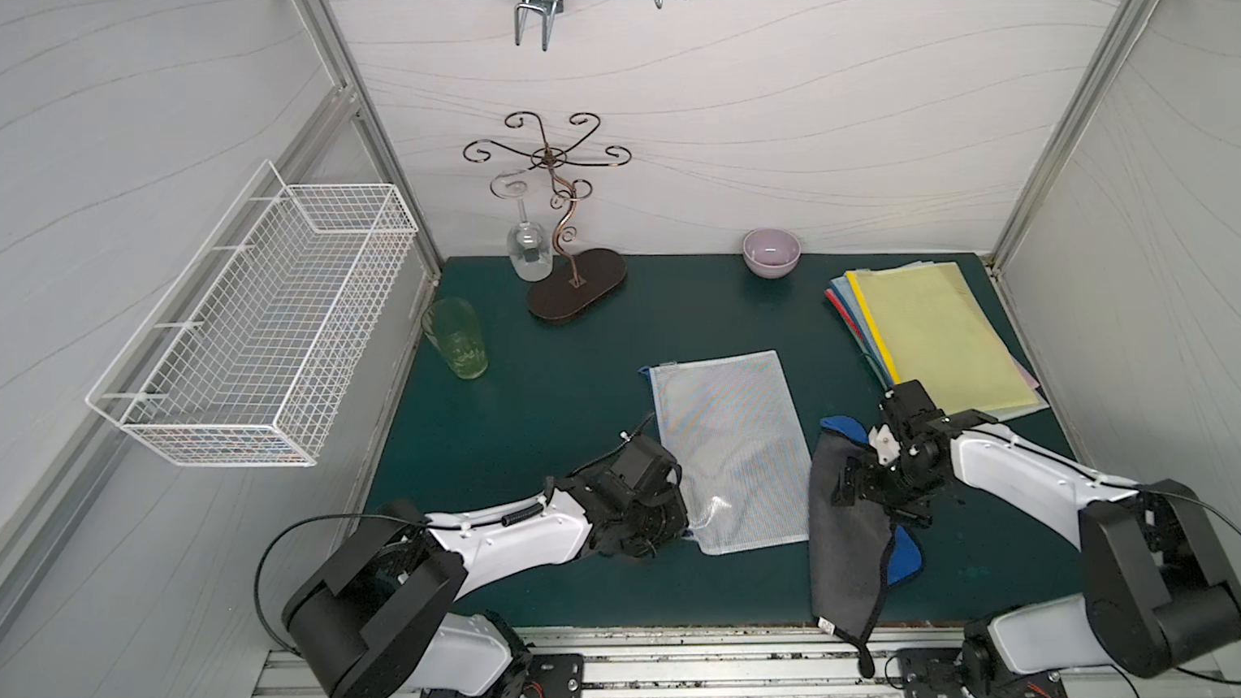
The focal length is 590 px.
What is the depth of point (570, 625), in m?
0.801
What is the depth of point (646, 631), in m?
0.814
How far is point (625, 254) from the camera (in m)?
1.260
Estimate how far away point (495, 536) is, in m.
0.513
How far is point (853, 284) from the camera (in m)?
1.175
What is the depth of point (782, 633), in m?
0.817
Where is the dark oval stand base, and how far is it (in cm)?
(579, 284), 118.5 cm
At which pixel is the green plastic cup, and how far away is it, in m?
(460, 345), 1.013 m
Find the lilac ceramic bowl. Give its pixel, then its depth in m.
(768, 254), 1.214 m
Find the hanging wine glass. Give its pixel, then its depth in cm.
(527, 255), 98.1 cm
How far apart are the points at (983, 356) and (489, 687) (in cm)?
92.7
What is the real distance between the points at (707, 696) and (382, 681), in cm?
46.4
